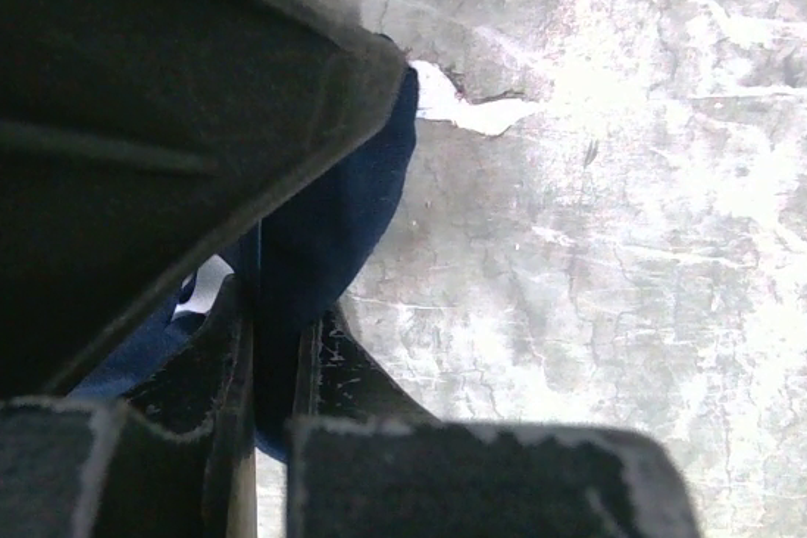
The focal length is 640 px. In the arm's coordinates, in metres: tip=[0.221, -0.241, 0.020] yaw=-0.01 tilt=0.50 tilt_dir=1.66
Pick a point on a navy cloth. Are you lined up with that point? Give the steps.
Navy cloth: pixel (322, 232)
Going straight down, the gripper lands at: (297, 268)
Gap right in the picture: about 0.008 m
Gap up in the picture: about 0.029 m
Picture right, in the arm's axes = (cos(yaw), sin(yaw)) = (cos(-0.01), sin(-0.01)) = (1.000, -0.010)
Picture up, in the arm's axes = (-sin(yaw), cos(yaw)) = (0.010, 1.000)
Move = gap right * picture right + gap up * picture up = 0.008 * (1.000, -0.010) + 0.029 * (0.010, 1.000) = (0.008, 0.029) m
New position = tip + move = (0.221, -0.241) + (0.008, 0.029) = (0.229, -0.212) m
Distance to move = sqrt(0.008^2 + 0.029^2) = 0.030 m
Lined up (within 0.02 m)? 0.030 >= 0.02, so no
